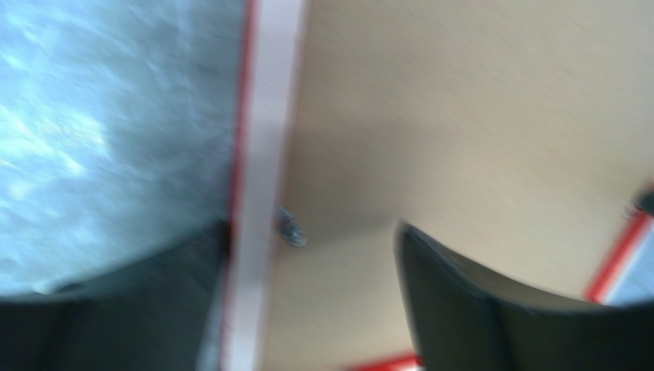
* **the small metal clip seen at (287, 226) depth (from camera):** 15.8 cm
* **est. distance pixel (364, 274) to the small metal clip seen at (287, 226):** 6.2 cm
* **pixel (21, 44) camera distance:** 10.1 cm
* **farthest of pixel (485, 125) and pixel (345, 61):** pixel (485, 125)
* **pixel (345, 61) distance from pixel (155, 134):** 7.9 cm
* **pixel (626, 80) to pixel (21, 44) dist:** 28.3 cm
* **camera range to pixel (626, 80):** 19.1 cm
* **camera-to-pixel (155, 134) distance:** 12.5 cm
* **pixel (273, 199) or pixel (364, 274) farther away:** pixel (364, 274)
